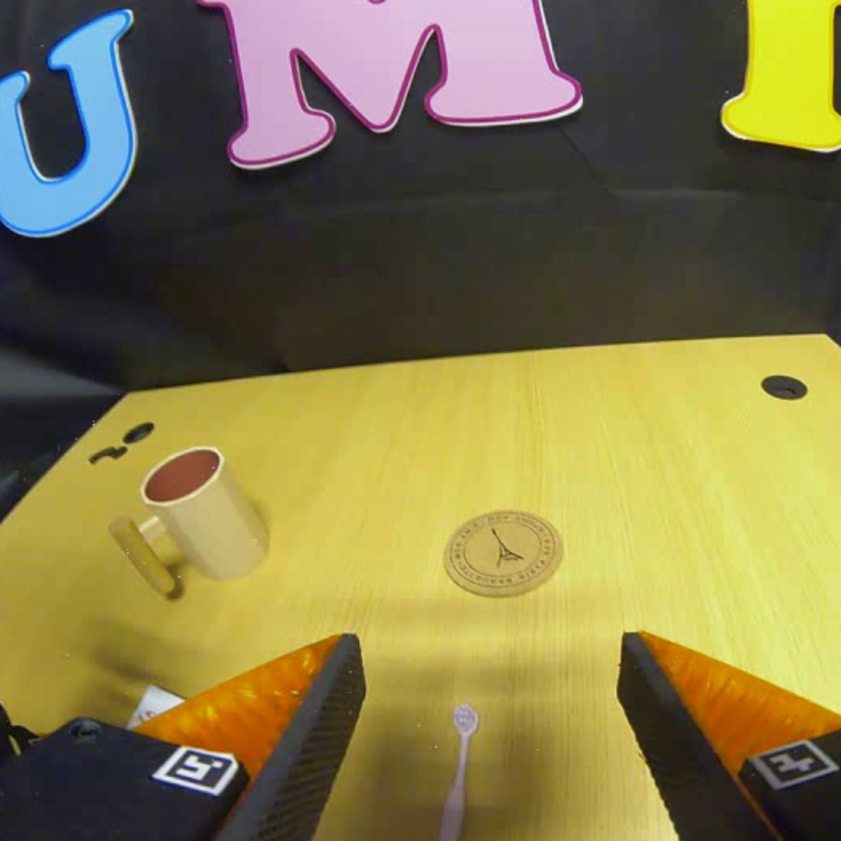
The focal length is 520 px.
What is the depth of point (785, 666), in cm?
23.2
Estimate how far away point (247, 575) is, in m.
0.36
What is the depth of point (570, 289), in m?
0.56
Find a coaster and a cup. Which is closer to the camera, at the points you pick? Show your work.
Coaster: at (506, 544), depth ≈ 36.5 cm
Cup: at (206, 515), depth ≈ 32.5 cm
Depths: 32.5 < 36.5
Answer: cup
